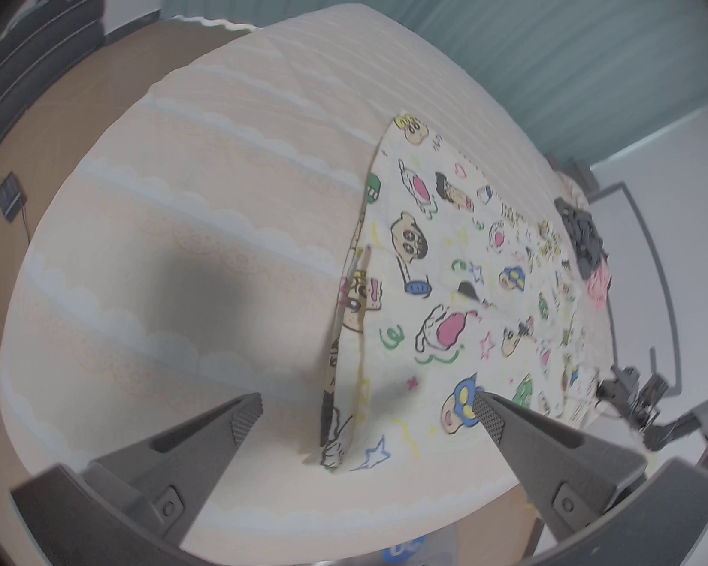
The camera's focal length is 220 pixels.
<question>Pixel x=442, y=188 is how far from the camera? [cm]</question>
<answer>About 24.2 cm.</answer>
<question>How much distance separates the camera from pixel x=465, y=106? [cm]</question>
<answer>The depth is 43.1 cm.</answer>
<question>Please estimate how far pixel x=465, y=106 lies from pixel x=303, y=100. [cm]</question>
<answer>The distance is about 48.6 cm.</answer>
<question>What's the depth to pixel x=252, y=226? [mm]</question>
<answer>Close to 129 mm.</answer>
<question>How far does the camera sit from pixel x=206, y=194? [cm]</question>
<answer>Roughly 12.0 cm.</answer>
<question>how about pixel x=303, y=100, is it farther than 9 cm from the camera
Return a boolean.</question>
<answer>true</answer>
